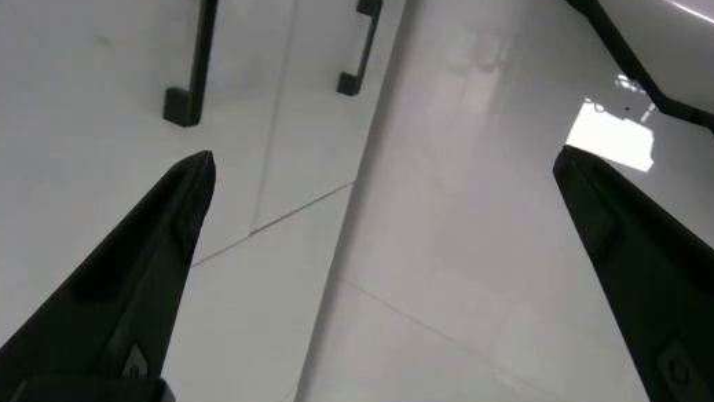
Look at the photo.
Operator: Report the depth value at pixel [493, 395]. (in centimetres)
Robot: 67.1 centimetres
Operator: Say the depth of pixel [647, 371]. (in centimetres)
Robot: 9.6 centimetres
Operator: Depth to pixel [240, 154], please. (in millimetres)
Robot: 335 millimetres
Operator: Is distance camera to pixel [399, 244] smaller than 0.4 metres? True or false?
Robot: false
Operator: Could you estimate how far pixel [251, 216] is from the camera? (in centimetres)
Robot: 37.5 centimetres
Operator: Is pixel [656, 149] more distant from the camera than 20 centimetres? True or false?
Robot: true
